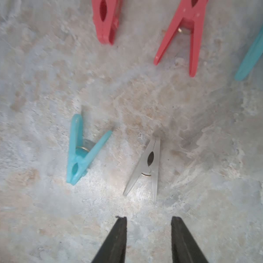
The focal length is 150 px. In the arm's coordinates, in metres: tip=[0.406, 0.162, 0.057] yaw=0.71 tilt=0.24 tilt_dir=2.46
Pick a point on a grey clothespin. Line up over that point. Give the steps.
Grey clothespin: pixel (148, 168)
Spot straight below the gripper: (152, 186)
Gap right in the image ≈ -0.003 m
Gap up in the image ≈ 0.017 m
Image right, in the arm's axes = (cos(yaw), sin(yaw)) = (cos(0.71), sin(0.71)) = (0.758, 0.652)
Image up, in the arm's axes = (-sin(yaw), cos(yaw)) = (-0.652, 0.758)
Move = gap right × image right + gap up × image up = -0.003 × (0.758, 0.652) + 0.017 × (-0.652, 0.758) = (-0.013, 0.011) m
Goal = tip + move = (0.406, 0.162) + (-0.013, 0.011) = (0.393, 0.173) m
Distance to move = √((-0.013)² + 0.011²) = 0.017 m
Lined up before the move (within 0.02 m)? 0.017 < 0.02, so yes
